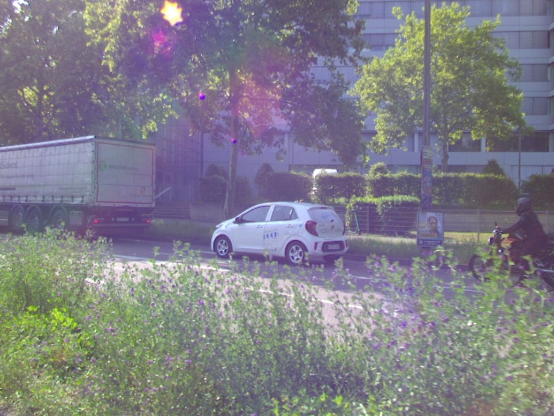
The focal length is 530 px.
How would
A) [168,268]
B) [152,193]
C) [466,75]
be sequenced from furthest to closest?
[466,75]
[152,193]
[168,268]

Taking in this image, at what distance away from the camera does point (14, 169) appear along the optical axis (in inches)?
821

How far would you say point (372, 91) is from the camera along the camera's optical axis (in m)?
37.8

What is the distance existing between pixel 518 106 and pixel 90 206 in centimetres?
2912

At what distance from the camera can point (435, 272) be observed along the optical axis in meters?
12.1

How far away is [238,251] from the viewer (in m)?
13.4

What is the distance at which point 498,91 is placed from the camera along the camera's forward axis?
3380 centimetres

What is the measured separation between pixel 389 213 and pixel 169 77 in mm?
13090

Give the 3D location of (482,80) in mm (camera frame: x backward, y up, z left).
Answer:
(-34914, 8126, -13409)

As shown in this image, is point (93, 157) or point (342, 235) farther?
point (93, 157)

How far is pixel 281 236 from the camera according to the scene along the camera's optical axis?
12.6 metres

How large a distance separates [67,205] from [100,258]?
573cm

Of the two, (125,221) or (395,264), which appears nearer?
(395,264)

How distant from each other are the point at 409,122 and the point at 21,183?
934 inches

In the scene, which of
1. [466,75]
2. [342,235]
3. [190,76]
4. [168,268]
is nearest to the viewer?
[168,268]

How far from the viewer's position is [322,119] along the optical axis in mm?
18433

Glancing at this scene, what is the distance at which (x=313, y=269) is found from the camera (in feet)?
39.0

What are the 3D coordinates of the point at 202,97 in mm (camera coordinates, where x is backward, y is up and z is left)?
(-22708, 4600, 3224)

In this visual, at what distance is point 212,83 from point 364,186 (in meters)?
11.3

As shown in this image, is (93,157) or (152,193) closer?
(93,157)

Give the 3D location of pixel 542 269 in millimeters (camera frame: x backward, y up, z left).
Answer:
(-10061, -1103, -4905)

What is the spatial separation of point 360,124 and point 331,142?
1121mm

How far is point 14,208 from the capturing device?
20.8m
